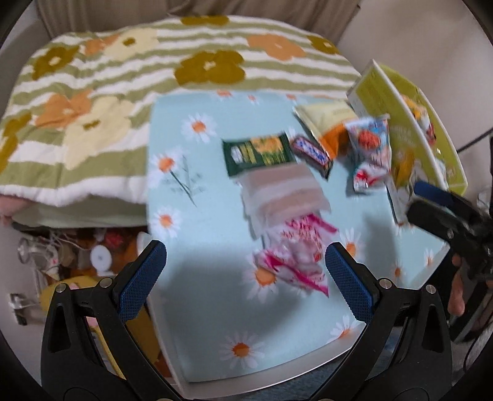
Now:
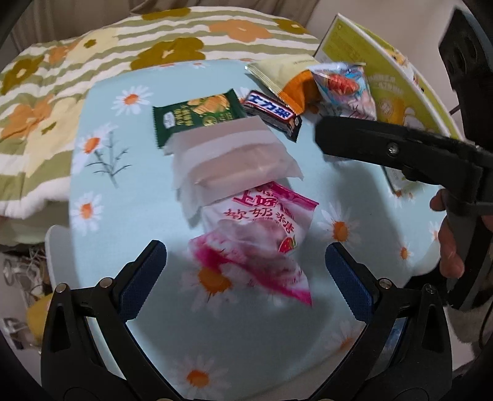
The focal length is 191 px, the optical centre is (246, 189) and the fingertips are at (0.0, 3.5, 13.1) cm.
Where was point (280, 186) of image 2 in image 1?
[314, 216]
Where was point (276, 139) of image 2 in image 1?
[317, 184]
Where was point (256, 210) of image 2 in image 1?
[300, 232]
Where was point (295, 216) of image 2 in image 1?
[323, 237]
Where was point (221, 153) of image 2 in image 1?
[283, 195]
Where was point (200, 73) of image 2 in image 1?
[256, 110]
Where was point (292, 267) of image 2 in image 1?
[320, 271]
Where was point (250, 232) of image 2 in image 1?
[298, 247]
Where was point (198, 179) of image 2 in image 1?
[267, 212]
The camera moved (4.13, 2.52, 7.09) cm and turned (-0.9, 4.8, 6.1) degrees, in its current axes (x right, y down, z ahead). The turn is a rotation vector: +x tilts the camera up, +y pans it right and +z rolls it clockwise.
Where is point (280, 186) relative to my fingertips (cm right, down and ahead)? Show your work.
Same point in image 1: (314, 216)
Lens distortion: too large to triangulate
Depth ≈ 16.9 cm
Right of the camera = (x - centre x) × depth / focal length = (280 - 246) × 16.9 / 191 = 3.0 cm
Down from the camera = (y - centre y) × depth / focal length = (186 - 189) × 16.9 / 191 = -0.3 cm
From the fingertips = (right, down, depth) - fingertips = (3.0, -0.3, 16.9) - (0.0, 3.5, 13.1) = (3.0, -3.8, 3.8) cm
Would closing now pinch that exact spot? no
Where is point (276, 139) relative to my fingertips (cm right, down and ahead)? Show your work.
Same point in image 1: (317, 184)
Lens distortion: small
Without the rotation = (317, 184) rotated by (0.9, -4.8, -6.1) degrees = (298, 175)
Disparity in y = 175 - 139 = 36 px
Pixels from centre = 175 - 189 = -14 px
Depth = (focal length × move down - pixels from centre × move ahead) / disparity = (191 × 2.52 - (-14) × 7.09) / 36 = (481.32 - (-99.26)) / 36 = 580.58 / 36 = 16.1 cm
Right of the camera = (x - centre x) × depth / focal length = (276 - 246) × 16.1 / 191 = 2.5 cm
Down from the camera = (y - centre y) × depth / focal length = (139 - 189) × 16.1 / 191 = -4.2 cm
From the fingertips = (right, down, depth) - fingertips = (2.5, -4.2, 16.1) - (0.0, 3.5, 13.1) = (2.5, -7.7, 3.0) cm
Would closing now pinch that exact spot? no
